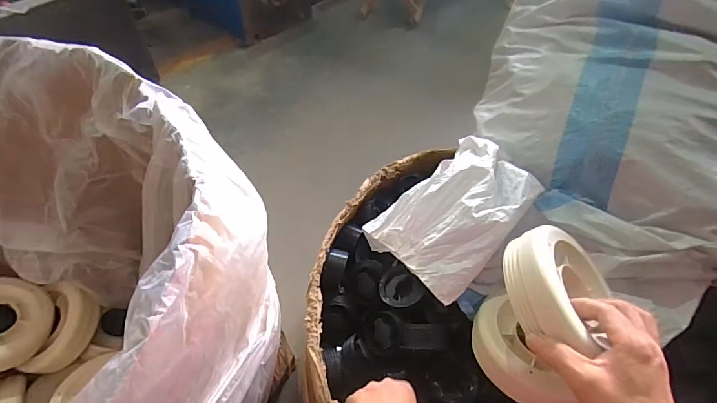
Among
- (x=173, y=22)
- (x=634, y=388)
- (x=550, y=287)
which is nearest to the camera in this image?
(x=634, y=388)

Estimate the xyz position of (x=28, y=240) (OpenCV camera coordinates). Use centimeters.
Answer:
(-46.7, 5.5, 56.5)

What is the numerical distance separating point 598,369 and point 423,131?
0.943m

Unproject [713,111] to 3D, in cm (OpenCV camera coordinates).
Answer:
(47.3, -12.0, 53.1)

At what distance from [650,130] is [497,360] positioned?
36.2 cm

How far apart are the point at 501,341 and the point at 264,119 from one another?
1.060 m

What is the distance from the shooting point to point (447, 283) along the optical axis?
508mm

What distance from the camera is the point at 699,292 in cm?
55.0

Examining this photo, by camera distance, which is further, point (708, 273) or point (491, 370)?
point (708, 273)

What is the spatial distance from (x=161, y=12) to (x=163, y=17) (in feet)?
0.077

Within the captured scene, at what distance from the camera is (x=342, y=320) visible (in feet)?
1.976

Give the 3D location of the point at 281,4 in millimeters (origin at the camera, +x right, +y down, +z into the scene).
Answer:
(-325, -828, 1680)

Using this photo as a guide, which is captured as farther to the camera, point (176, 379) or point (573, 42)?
point (573, 42)

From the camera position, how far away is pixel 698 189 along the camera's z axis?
19.91 inches

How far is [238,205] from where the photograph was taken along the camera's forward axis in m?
0.410

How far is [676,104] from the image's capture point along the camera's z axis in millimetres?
550

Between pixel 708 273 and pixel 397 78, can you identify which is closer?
pixel 708 273

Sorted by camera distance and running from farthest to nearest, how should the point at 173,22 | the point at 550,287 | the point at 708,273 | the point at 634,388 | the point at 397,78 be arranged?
the point at 173,22 → the point at 397,78 → the point at 708,273 → the point at 550,287 → the point at 634,388

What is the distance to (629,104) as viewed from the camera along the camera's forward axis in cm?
55.5

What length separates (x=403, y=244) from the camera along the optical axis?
0.573 meters

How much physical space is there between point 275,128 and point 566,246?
3.391 feet

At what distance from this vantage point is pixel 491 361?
474 millimetres

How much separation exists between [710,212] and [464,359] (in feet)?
1.203
